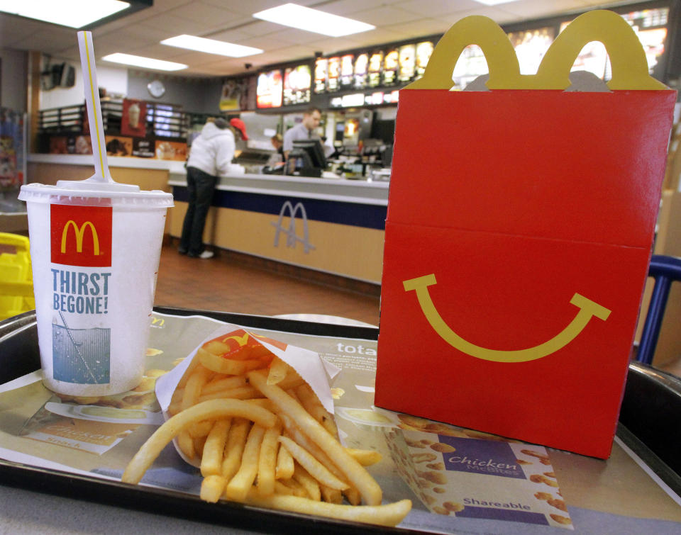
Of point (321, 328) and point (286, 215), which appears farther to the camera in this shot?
point (286, 215)

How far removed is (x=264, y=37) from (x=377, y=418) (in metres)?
8.12

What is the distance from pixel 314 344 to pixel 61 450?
1.71 ft

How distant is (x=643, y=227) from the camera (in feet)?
2.10

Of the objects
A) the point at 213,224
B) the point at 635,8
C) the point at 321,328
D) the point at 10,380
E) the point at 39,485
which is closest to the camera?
the point at 39,485

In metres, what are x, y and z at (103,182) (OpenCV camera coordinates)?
(-0.35, -0.13, 0.77)

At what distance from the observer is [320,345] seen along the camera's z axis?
41.4 inches

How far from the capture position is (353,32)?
718 centimetres

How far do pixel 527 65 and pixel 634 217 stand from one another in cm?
575

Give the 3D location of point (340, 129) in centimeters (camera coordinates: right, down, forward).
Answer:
(-1, -262, 977)

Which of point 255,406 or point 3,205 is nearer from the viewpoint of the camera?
point 255,406

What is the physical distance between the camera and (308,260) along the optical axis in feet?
17.4

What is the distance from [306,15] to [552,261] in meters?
6.85

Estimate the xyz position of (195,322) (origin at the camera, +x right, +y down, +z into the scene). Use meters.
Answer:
(-0.31, 0.12, 1.09)

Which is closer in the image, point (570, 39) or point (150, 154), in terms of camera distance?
point (570, 39)

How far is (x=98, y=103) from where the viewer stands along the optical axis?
76 cm

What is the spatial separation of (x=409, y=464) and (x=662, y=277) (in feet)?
3.04

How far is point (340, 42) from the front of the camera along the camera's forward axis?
7785 mm

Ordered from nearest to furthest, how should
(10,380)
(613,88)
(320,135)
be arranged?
(613,88), (10,380), (320,135)

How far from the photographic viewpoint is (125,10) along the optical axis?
217 inches

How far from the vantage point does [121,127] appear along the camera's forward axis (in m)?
7.34

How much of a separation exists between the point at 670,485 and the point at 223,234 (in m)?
6.06

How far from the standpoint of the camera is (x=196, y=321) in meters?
1.10
